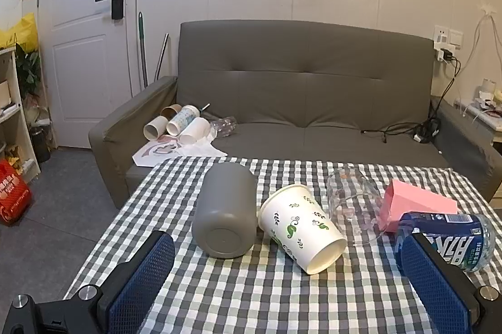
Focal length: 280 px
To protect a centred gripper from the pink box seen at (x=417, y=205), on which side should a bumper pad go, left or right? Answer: right
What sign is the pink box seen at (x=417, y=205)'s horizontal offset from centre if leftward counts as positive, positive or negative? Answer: negative
